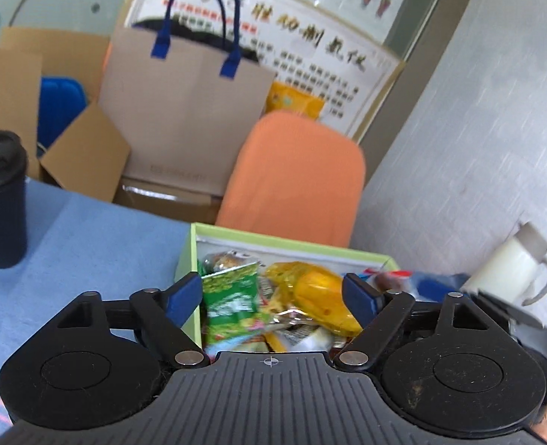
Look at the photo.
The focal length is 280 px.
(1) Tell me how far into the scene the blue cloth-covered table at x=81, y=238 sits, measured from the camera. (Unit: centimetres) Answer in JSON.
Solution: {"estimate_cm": 28.0}
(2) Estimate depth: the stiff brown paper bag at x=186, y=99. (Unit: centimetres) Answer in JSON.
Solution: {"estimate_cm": 61.3}
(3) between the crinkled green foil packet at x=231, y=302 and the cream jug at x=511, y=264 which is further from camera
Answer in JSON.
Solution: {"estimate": "cream jug"}
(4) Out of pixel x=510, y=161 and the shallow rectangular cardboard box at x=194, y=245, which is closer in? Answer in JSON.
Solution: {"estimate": "shallow rectangular cardboard box at x=194, y=245"}
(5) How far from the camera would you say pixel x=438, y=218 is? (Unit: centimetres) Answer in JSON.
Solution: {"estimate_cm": 78.7}
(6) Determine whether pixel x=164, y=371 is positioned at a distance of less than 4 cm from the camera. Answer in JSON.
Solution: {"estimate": false}
